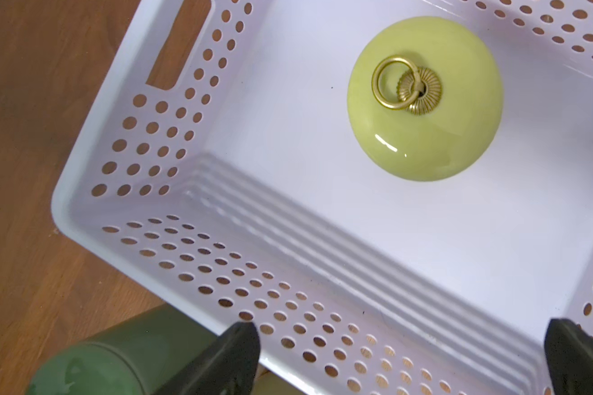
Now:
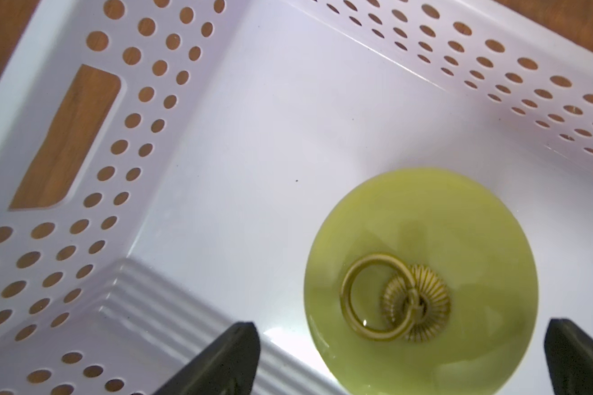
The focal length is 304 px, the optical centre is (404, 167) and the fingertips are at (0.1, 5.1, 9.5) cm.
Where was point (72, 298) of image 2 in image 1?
[172, 174]
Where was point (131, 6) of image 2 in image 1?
out of view
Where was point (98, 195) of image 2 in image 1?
[193, 90]
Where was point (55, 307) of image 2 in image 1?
[162, 177]
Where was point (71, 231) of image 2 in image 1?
[176, 114]
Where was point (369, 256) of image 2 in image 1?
[389, 57]
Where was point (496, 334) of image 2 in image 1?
[469, 123]
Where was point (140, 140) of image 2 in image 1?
[219, 52]
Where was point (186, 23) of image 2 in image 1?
out of view
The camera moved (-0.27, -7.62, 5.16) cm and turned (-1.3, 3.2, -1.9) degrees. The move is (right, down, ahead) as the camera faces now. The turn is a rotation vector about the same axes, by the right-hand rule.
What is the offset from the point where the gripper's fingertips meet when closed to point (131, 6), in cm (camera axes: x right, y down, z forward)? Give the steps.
Match in image 1: out of view, so can't triangulate
Estimated depth ~ 13.6 cm
Right of the camera ~ -12.3 cm
Down from the camera ~ -6.8 cm
From the fingertips = (right, down, depth) - fingertips = (-12.3, -6.8, 13.6) - (0.1, 5.1, 9.5) = (-12.4, -11.9, 4.1) cm
Between the fingers? no
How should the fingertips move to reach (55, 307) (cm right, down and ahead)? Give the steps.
Match in image 1: (162, 177)
Lens distortion: small
Corrected for the turn = (162, 177) rotated by (1.3, -3.2, 1.9) degrees = (133, 162)
Shift in y = 162 - 307 = -145 px
Pixels from centre = 162 - 167 = -5 px
Depth = (focal length * move down - pixels from centre * move ahead) / shift = (304 * (-7.62) - (-5) * 5.16) / (-145) = (-2316.48 - (-25.8)) / (-145) = -2290.68 / (-145) = 15.8 cm
Right of the camera ~ -18.2 cm
Down from the camera ~ 6.9 cm
From the fingertips = (right, down, depth) - fingertips = (-18.2, 6.9, 15.8) - (0.1, 5.1, 9.5) = (-18.3, 1.8, 6.3) cm
Between the fingers? no
